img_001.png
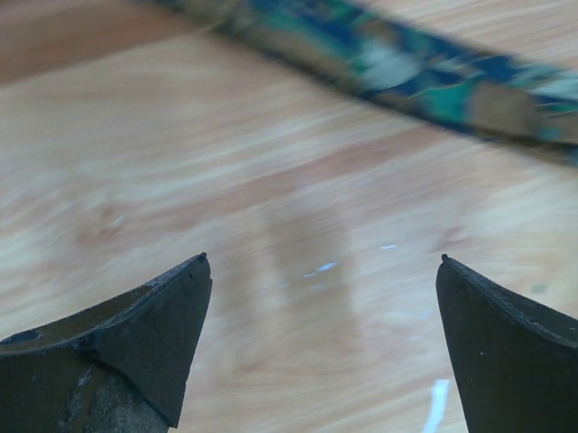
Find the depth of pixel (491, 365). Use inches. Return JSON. {"result_in": 3.8}
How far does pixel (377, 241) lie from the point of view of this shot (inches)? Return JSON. {"result_in": 8.9}
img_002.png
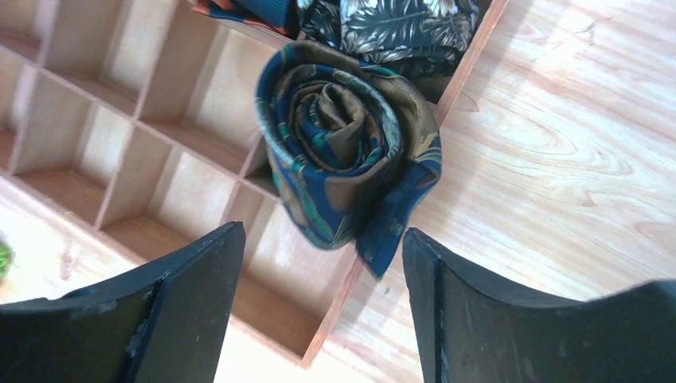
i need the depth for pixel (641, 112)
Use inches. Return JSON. {"result_in": 7.6}
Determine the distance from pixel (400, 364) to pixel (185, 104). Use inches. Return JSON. {"result_in": 9.6}
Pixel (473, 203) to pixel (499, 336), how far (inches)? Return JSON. {"result_in": 6.7}
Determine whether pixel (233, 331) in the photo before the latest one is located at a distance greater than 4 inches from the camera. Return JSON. {"result": true}
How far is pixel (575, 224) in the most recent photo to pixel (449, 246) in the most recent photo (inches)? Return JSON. {"result_in": 3.0}
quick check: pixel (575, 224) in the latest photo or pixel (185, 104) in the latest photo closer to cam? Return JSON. {"result": "pixel (575, 224) in the latest photo"}
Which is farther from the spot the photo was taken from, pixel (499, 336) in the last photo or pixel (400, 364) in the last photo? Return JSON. {"result": "pixel (400, 364) in the last photo"}
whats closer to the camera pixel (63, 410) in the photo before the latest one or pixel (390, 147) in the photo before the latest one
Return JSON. {"result": "pixel (63, 410) in the photo before the latest one"}
